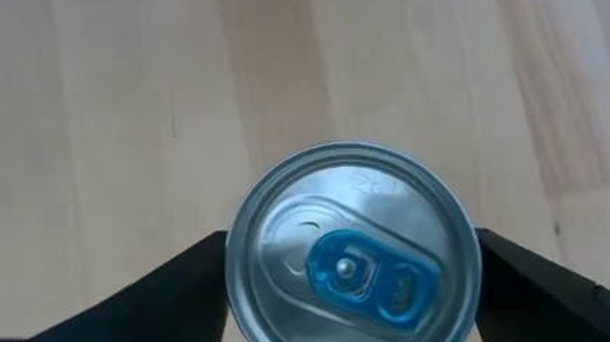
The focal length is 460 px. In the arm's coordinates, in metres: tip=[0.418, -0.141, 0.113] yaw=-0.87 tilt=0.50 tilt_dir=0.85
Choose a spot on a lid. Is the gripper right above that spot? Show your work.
Lid: pixel (354, 281)
Where the gripper would land: (337, 249)
Gap right in the picture: about 0.003 m
Gap up in the picture: about -0.005 m
Picture right, in the arm's axes = (cos(yaw), sin(yaw)) = (cos(-0.87), sin(-0.87)) = (0.645, -0.764)
Picture up, in the arm's axes = (-sin(yaw), cos(yaw)) = (0.764, 0.645)
Move = gap right * picture right + gap up * picture up = 0.003 * (0.645, -0.764) + (-0.005) * (0.764, 0.645) = (-0.002, -0.006) m
New position = tip + move = (0.418, -0.141) + (-0.002, -0.006) = (0.416, -0.147) m
Distance to move = sqrt((-0.002)^2 + (-0.006)^2) = 0.006 m
Lined up (within 0.02 m)? 0.006 < 0.02, so yes
